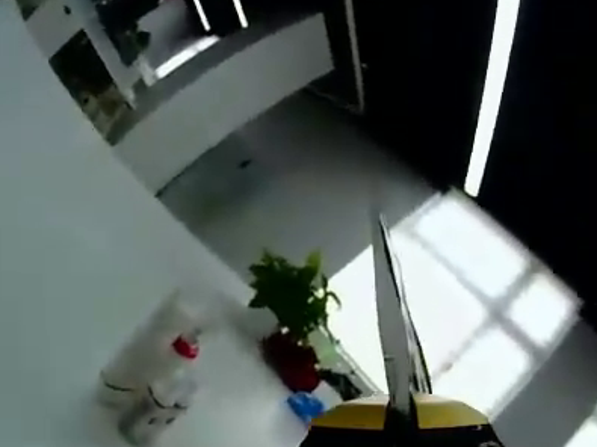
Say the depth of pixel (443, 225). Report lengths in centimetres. Looks like 259.0 centimetres.
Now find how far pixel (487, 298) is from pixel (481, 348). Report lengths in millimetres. The distance is about 424 millimetres.
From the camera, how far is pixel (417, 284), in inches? Estimated at 94.1 inches.
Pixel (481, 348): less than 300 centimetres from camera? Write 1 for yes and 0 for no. 1
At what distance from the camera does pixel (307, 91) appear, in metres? 3.902 metres, roughly.
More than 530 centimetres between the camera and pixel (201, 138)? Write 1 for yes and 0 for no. 0
